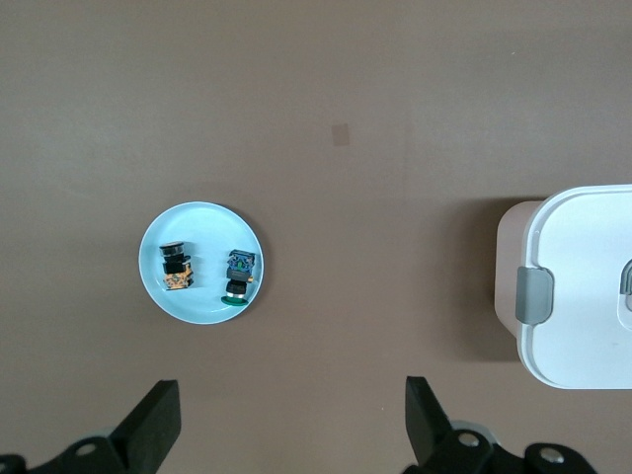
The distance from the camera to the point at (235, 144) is 549 millimetres.
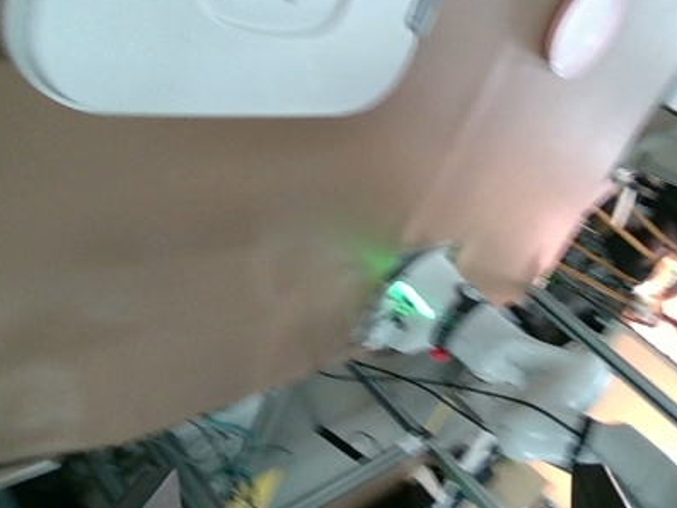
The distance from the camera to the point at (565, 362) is 1065 millimetres.
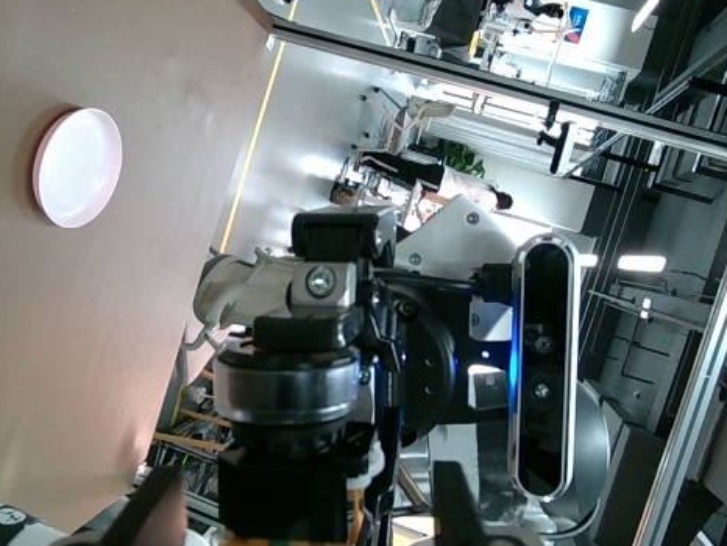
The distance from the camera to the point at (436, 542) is 146 millimetres.
